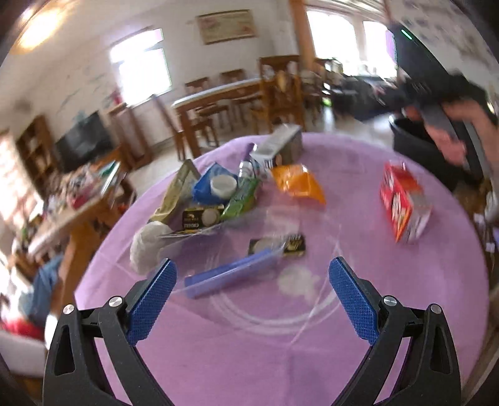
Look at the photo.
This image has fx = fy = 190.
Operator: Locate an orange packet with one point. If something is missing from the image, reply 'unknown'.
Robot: (299, 184)
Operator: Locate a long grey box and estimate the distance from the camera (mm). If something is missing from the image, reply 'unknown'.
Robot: (280, 143), 282 mm
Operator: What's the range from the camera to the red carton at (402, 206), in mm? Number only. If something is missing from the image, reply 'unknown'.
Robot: 149
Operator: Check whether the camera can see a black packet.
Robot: yes
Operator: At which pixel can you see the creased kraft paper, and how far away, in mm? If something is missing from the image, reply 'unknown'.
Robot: unknown
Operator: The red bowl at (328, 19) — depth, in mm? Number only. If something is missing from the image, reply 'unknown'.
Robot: unknown
